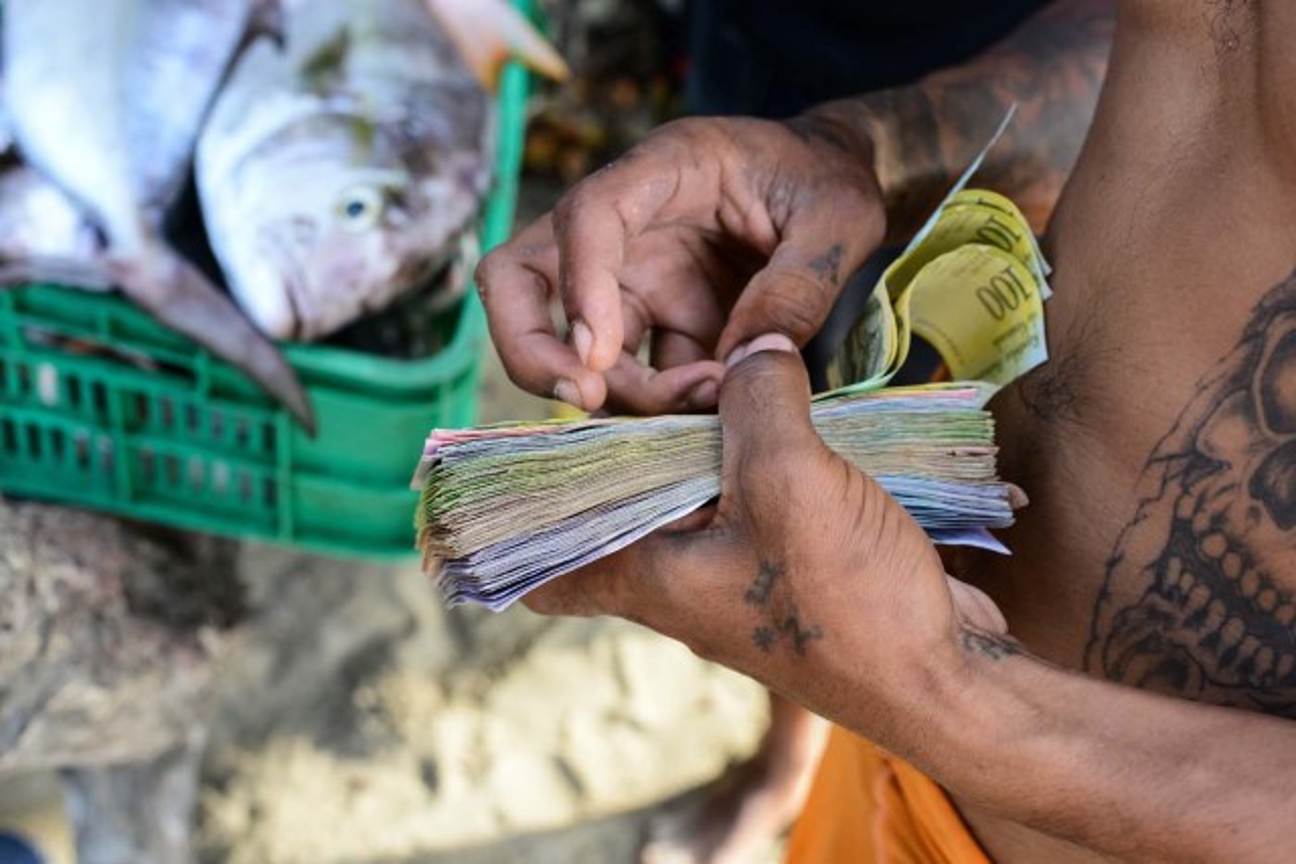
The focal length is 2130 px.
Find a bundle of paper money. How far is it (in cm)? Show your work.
Location: (675, 460)
Opposite edges: (426, 551), (1039, 320)
Size in pixels = √((1039 - 426)² + (551 - 320)²) = 655 px
True size ≈ 16.5 cm
Depth = focal length × true size / size in pixels = 2130 × 16.5 / 655 = 53.7 cm
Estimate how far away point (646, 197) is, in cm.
57.3
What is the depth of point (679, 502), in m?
0.505
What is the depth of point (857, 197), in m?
0.614
